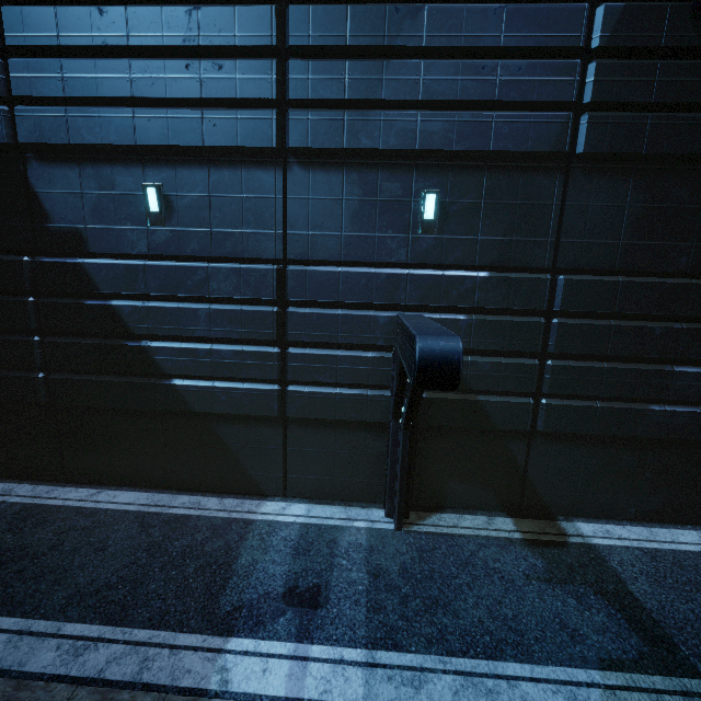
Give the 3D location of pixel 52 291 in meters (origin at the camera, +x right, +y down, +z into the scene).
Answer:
(-7.09, -1.39, 8.32)

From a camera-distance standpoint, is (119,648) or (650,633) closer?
(119,648)

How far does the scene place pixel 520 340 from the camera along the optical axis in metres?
7.84

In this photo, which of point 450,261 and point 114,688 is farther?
point 450,261

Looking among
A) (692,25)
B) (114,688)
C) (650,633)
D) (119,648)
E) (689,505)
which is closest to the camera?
(114,688)

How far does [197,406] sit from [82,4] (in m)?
8.89

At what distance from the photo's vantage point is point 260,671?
200 inches

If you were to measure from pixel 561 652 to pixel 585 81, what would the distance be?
10271 mm

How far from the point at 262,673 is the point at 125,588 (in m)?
3.10

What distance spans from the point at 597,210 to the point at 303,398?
7.64 metres

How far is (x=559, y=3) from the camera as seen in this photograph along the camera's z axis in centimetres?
668

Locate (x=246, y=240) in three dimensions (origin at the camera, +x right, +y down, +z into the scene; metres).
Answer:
(-2.36, -2.51, 8.00)

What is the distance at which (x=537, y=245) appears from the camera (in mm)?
7660

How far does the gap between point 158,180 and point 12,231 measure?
3.83 metres

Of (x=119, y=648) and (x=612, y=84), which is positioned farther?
(x=612, y=84)

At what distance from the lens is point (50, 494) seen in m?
8.98

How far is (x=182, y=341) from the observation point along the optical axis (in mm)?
8539

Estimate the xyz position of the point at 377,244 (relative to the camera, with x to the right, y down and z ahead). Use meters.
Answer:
(0.60, -2.37, 7.86)

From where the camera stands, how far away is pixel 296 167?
25.1 feet

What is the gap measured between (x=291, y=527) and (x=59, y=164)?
32.2 feet

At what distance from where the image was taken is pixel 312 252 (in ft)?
26.1

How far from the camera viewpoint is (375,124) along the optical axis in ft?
23.7

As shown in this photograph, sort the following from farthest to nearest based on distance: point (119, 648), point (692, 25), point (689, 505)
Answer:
point (689, 505) → point (692, 25) → point (119, 648)
